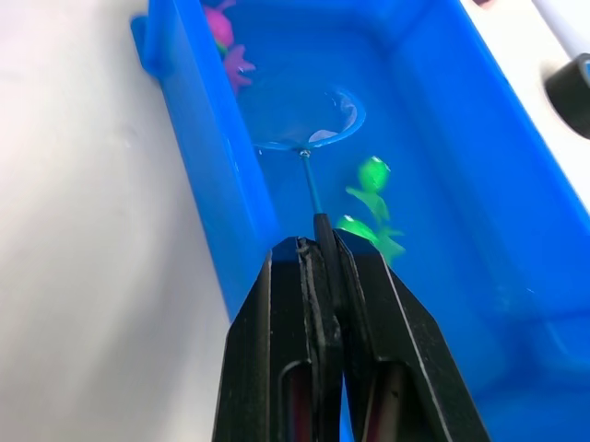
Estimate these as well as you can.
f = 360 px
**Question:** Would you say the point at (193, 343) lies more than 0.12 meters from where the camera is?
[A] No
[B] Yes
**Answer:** B

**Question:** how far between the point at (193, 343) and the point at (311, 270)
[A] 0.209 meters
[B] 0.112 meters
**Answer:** B

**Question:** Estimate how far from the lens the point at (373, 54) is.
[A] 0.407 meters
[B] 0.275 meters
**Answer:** B

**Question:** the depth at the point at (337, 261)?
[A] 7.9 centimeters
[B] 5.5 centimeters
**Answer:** A

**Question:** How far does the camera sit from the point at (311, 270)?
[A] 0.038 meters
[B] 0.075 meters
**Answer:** B

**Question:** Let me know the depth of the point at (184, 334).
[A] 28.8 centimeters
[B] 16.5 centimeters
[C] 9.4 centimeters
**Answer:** B

